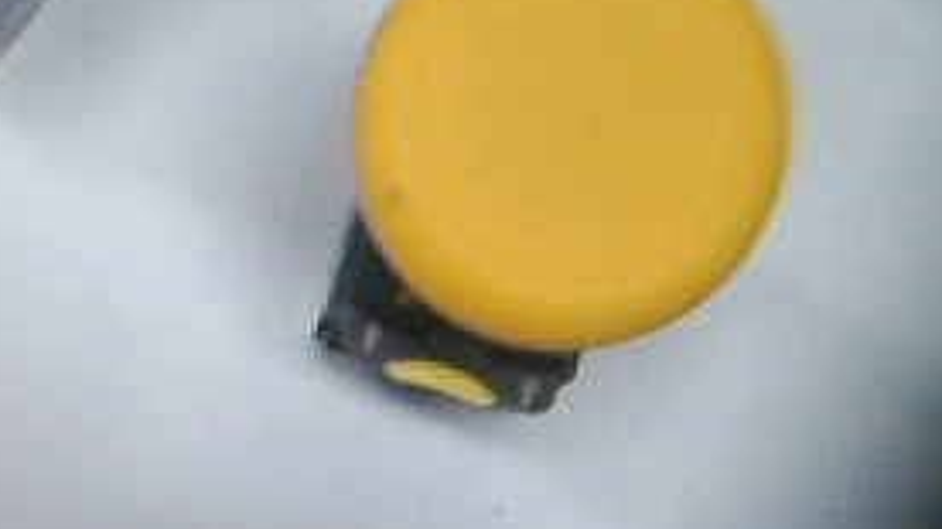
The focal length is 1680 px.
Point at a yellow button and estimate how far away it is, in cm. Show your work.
Location: (568, 110)
Edges: (356, 129), (786, 129)
Size in pixels = 786 - 356 = 430 px
Actual size ≈ 3.8 cm
Depth = focal length · actual size / size in pixels = 1680 · 3.8 / 430 = 14.8 cm
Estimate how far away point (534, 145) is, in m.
0.147
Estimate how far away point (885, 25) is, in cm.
22.6
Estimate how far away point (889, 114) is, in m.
0.226
